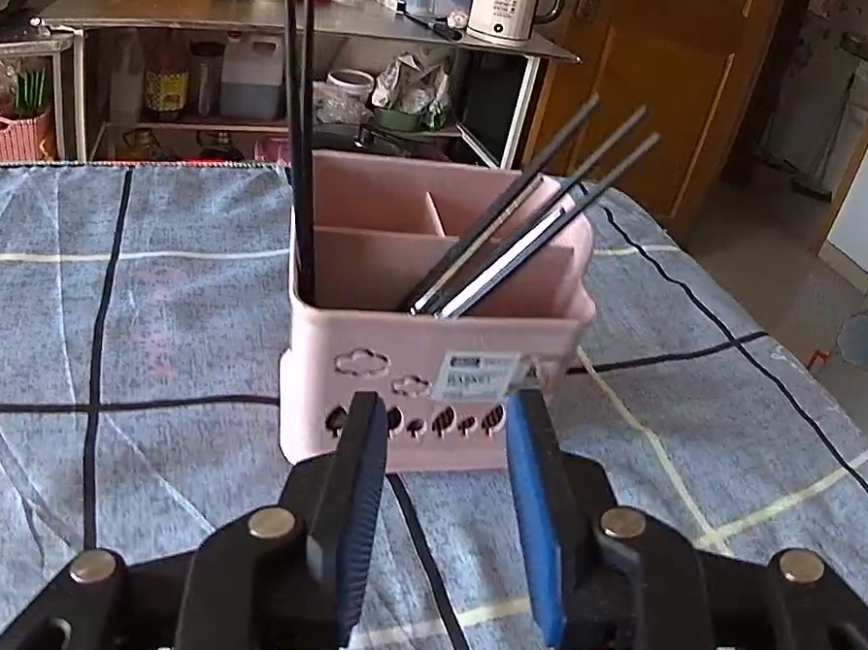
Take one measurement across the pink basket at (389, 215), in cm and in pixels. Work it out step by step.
Real span ~ 13.5 cm
Edge pixels: (291, 304), (581, 332)
Apparent span = sqrt((581 - 291)**2 + (332 - 304)**2) = 291 px
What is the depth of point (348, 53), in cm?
158.9
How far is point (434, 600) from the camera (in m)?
0.245
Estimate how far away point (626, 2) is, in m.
1.415
